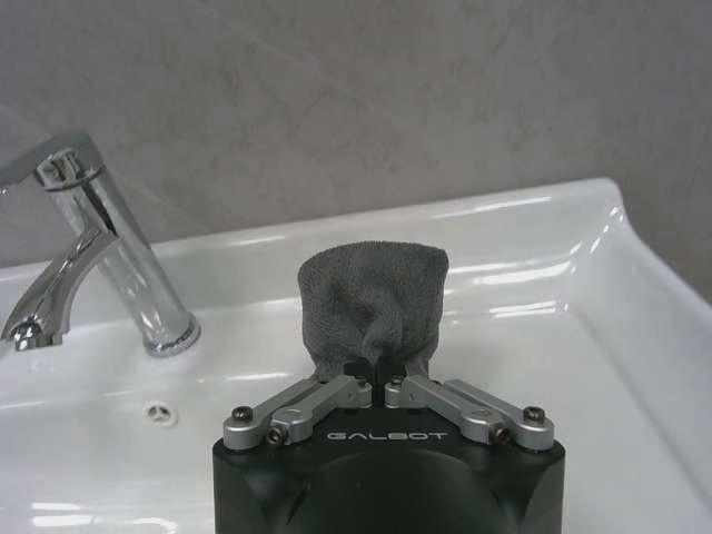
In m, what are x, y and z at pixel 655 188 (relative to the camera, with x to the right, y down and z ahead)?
(0.269, -0.071, 0.376)

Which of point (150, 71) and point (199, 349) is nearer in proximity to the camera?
point (150, 71)

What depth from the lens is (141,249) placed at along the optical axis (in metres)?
0.337

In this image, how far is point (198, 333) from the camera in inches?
15.65

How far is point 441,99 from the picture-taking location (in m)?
0.340

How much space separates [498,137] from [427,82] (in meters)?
0.075

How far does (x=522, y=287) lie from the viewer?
0.360m

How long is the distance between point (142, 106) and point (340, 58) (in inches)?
6.31

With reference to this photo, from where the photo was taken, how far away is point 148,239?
405mm

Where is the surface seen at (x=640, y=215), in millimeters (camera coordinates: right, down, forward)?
(266, -50, 391)

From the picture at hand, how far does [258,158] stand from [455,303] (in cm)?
20.4

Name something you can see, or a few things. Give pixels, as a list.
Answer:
- towel (373, 300)

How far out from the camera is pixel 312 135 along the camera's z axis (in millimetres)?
354

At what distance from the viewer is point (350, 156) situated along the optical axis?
1.195 ft

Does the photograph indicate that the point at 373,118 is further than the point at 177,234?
No

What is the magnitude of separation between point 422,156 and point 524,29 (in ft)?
0.382

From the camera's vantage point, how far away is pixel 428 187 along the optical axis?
380mm
